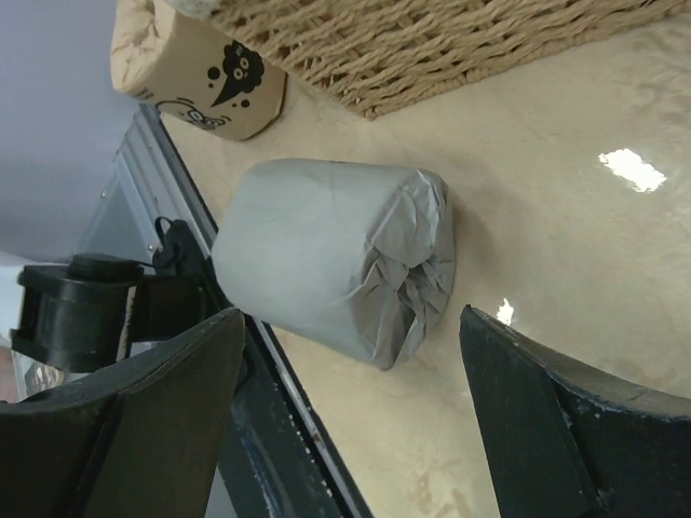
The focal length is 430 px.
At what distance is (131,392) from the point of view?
0.253ft

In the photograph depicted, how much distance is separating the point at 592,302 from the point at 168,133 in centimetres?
47.9

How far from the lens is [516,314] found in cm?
24.2

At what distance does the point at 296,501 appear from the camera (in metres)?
0.33

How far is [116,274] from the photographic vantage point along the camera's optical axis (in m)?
0.33

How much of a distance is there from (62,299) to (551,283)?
32.4 cm

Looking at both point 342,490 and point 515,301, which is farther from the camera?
point 342,490

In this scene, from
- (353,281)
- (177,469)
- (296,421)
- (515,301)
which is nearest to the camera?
(177,469)

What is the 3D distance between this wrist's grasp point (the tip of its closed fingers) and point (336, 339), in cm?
6.6

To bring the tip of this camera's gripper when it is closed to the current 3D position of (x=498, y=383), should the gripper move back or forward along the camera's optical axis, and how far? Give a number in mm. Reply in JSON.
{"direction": "back", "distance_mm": 38}

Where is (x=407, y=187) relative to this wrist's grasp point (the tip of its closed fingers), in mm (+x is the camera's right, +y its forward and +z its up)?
(27, 55, 55)

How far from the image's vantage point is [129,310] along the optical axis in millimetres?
329

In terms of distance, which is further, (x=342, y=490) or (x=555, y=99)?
(x=342, y=490)

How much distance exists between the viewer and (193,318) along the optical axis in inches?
15.54

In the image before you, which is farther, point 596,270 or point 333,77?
point 333,77

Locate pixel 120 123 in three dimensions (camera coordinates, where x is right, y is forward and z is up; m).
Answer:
(-0.301, 0.541, 0.183)

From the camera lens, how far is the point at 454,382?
263 mm

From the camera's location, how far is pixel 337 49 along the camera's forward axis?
22.9cm

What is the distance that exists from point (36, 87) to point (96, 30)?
93mm

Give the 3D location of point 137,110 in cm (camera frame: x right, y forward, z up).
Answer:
(-28.0, 54.5, 20.1)

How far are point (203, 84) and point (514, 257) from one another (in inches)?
10.25

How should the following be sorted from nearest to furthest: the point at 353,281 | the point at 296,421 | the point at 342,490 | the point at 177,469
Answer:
the point at 177,469
the point at 353,281
the point at 342,490
the point at 296,421

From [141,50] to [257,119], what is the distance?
3.90 inches

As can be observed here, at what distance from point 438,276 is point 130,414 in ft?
0.61

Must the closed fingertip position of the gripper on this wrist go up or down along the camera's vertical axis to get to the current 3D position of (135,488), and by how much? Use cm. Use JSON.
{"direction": "down", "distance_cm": 2.3}

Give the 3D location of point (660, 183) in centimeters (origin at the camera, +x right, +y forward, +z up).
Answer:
(14.9, 20.4, 4.0)

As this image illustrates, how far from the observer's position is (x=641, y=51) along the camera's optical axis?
212mm
